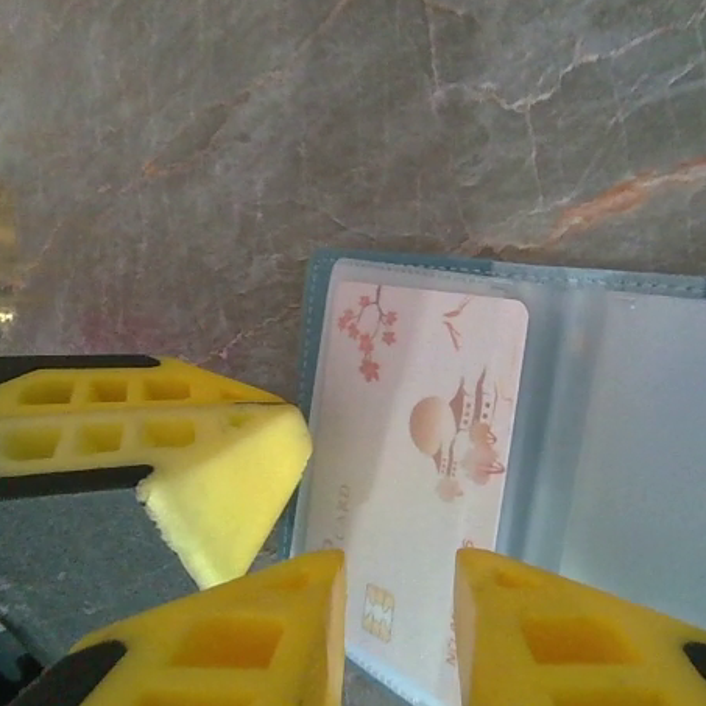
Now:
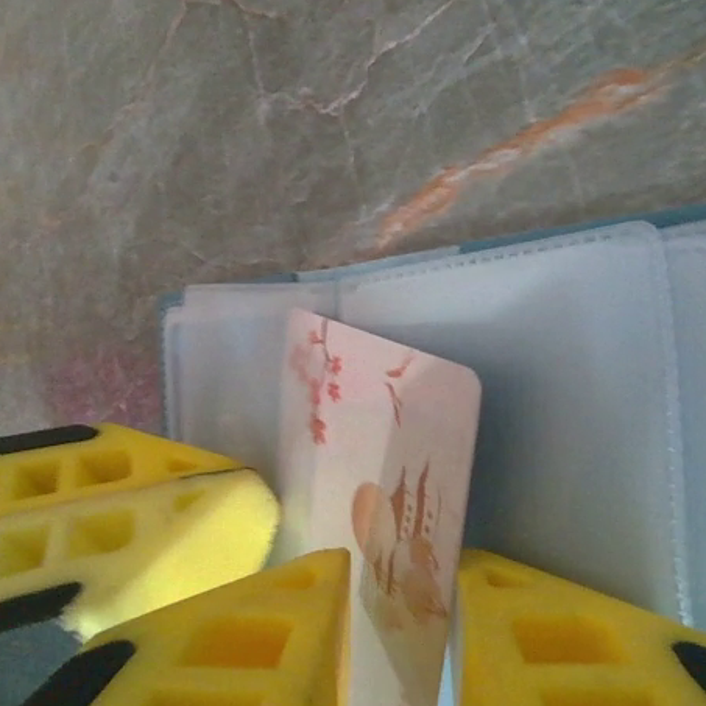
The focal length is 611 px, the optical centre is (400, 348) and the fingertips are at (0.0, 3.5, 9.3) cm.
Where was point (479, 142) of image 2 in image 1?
[676, 156]
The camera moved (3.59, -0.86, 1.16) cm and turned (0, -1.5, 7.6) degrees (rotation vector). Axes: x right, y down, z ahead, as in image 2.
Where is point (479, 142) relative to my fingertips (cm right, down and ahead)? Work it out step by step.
Same point in image 1: (676, 156)
Lens distortion: small
With the camera's turn undone = (676, 156) rotated by (0, 1.5, -7.6) degrees = (667, 117)
Parallax in x = 667 - 479 = 188 px
Pixels from centre = 667 - 400 = 267 px
Depth = (focal length × move right - pixels from centre × move ahead) / parallax = (611 × 3.59 - 267 × 1.16) / 188 = (2193.49 - 309.72) / 188 = 1883.77 / 188 = 10.0 cm
Right of the camera = (x - centre x) × depth / focal length = (479 - 400) × 10.0 / 611 = 1.3 cm
Down from the camera = (y - centre y) × depth / focal length = (142 - 348) × 10.0 / 611 = -3.4 cm
Offset = (right, down, depth) - fingertips = (1.3, -3.4, 10.0) - (0.0, 3.5, 9.3) = (1.3, -6.9, 0.7) cm
Between the fingers? no
